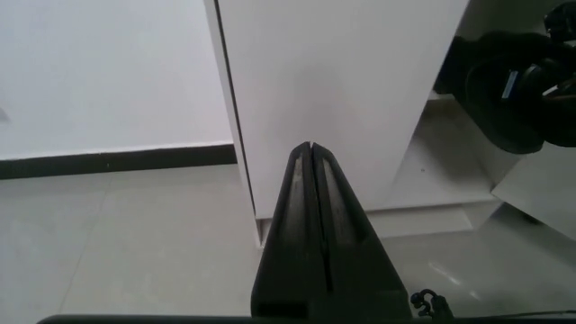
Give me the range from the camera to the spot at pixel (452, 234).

601mm

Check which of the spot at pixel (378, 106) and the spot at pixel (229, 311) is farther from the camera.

the spot at pixel (229, 311)

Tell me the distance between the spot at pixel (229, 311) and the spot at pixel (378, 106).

422mm

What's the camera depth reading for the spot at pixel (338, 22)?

251mm

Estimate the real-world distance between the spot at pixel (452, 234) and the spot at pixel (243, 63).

565mm

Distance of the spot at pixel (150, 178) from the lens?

674mm

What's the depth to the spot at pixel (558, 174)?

401mm

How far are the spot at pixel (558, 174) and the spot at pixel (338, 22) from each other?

396mm

